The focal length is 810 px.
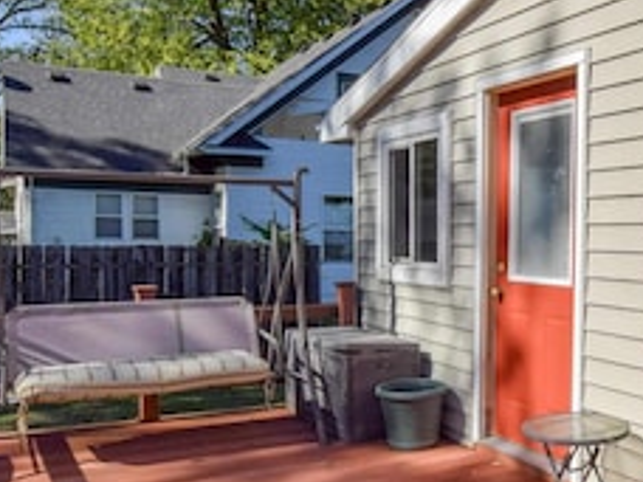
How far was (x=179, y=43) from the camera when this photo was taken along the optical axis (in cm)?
1997

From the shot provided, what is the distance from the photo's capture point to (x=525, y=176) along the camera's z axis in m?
4.39

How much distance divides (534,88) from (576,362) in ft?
4.98

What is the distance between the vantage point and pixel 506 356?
4.58 meters

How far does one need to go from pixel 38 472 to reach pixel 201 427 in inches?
44.8

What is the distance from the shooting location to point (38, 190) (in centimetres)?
1437

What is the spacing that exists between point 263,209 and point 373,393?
8826 millimetres

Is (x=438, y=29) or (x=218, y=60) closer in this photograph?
(x=438, y=29)

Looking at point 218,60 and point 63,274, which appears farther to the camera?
point 218,60

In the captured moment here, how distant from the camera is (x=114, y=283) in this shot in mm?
8955

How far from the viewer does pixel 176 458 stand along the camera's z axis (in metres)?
5.19

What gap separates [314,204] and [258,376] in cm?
854

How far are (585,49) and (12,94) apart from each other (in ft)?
41.8

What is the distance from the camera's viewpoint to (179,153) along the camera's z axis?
1384 centimetres

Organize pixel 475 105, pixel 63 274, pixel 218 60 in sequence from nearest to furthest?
1. pixel 475 105
2. pixel 63 274
3. pixel 218 60

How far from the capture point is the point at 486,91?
462cm

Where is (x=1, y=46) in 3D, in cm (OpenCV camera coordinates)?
(-708, -451, 2095)

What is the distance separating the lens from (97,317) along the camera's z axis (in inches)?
232

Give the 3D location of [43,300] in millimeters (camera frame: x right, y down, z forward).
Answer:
(-2583, 586, 8686)

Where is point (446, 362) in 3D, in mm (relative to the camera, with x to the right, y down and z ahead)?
(830, 780, 5120)

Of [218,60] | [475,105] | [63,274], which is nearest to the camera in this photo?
[475,105]

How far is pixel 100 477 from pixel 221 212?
964 centimetres

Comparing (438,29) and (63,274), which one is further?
(63,274)
